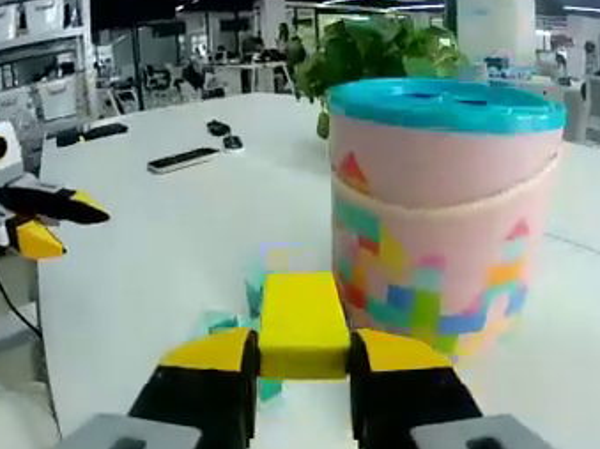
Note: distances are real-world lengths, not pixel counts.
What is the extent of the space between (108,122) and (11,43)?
0.96 m

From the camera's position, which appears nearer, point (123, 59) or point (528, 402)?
point (528, 402)

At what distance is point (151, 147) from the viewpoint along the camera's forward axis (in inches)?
38.31

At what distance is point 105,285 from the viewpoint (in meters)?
0.39

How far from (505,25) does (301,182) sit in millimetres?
4865

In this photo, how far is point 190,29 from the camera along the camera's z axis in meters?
5.49

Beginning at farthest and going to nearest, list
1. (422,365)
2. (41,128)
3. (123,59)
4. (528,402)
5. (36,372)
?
(123,59)
(41,128)
(36,372)
(528,402)
(422,365)

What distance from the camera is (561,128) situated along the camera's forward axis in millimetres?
210

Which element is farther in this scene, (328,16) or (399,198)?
(328,16)

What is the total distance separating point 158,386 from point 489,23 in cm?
538.3

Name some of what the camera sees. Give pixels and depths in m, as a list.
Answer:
- yellow block (303, 322): 0.128 m

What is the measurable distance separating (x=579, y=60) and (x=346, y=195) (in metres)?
5.36

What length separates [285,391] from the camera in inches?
10.55

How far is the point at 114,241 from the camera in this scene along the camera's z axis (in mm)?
486

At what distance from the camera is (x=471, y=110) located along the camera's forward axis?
0.19m

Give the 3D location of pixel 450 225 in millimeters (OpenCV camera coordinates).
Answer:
(95, 3, 223)

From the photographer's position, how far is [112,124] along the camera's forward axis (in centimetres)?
129.5

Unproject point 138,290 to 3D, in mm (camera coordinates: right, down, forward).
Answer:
(-177, 79, 384)
